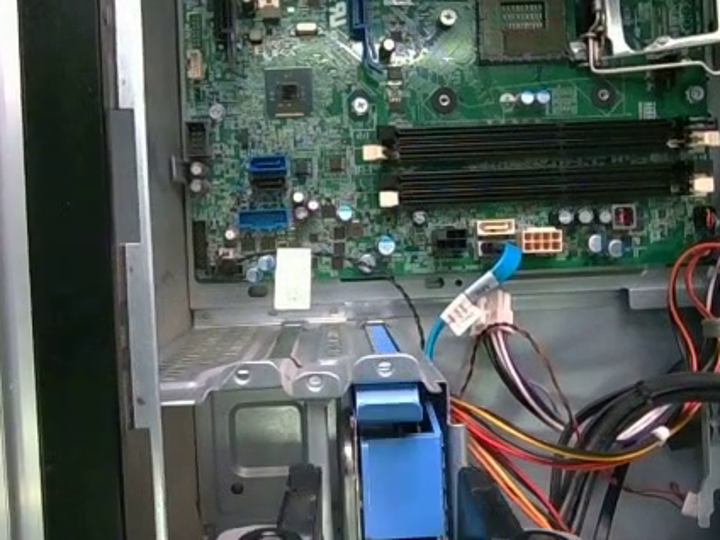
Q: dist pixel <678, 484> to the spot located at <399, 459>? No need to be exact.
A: 227 millimetres
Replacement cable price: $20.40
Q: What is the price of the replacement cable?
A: $20.40
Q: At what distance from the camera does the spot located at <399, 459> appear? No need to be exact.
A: 175 millimetres
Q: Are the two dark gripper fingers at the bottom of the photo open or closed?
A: The gripper is open.
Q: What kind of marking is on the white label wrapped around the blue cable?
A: Dark printed text
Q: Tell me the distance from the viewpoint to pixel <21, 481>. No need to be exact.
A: 330 millimetres
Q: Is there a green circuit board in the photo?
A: Yes, there is a green circuit board in the photo.
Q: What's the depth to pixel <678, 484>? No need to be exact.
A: 338 millimetres
